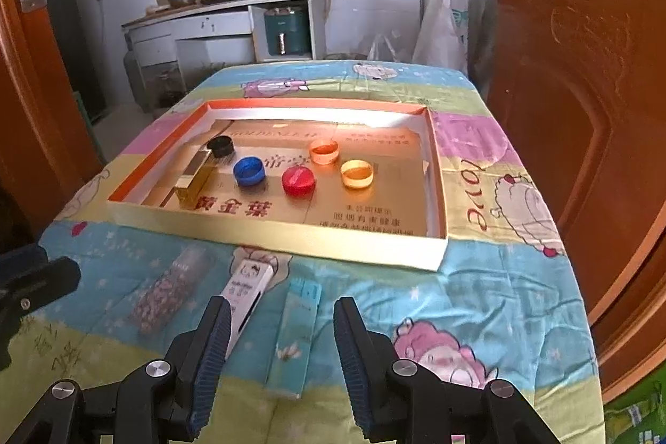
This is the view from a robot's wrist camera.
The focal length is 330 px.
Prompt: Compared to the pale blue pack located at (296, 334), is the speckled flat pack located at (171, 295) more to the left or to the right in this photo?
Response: Left

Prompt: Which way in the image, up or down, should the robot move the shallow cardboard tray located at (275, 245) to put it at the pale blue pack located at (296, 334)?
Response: Down

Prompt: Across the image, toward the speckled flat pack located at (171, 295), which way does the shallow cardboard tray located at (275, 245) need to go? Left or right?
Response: Left

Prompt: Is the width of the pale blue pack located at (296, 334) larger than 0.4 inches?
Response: Yes

